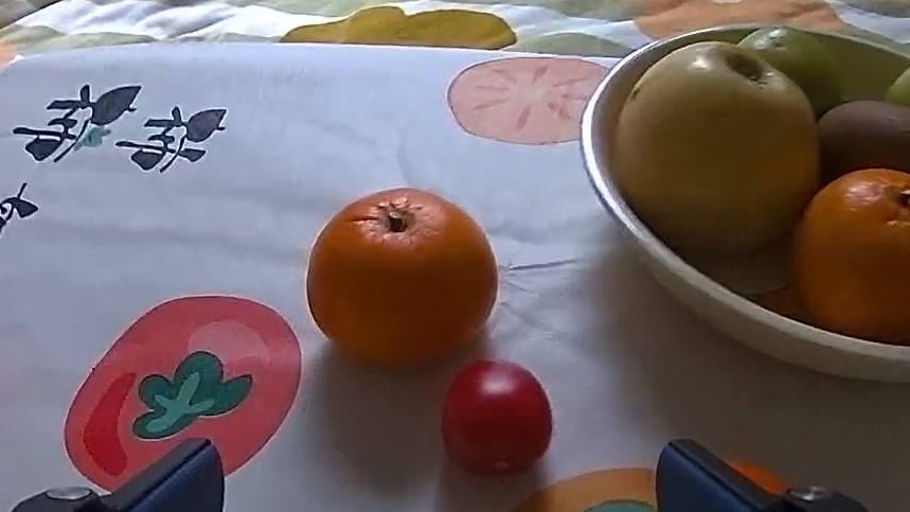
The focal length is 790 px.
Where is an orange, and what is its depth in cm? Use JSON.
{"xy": [404, 268], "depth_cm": 22.9}
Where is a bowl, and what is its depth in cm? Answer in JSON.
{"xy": [862, 77], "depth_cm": 32.2}
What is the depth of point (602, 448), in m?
0.223
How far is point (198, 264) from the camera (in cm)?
29.6
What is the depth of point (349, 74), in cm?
39.4
